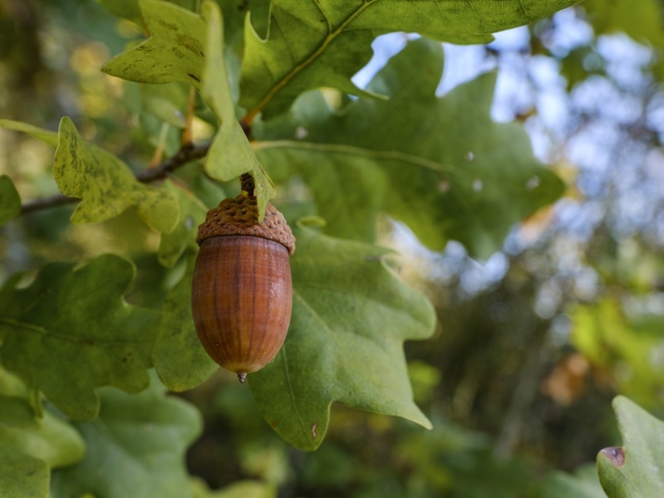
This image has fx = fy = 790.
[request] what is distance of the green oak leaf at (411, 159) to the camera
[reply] 6.5 inches
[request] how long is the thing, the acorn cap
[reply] 0.5 inches
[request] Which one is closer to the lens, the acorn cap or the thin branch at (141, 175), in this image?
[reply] the acorn cap
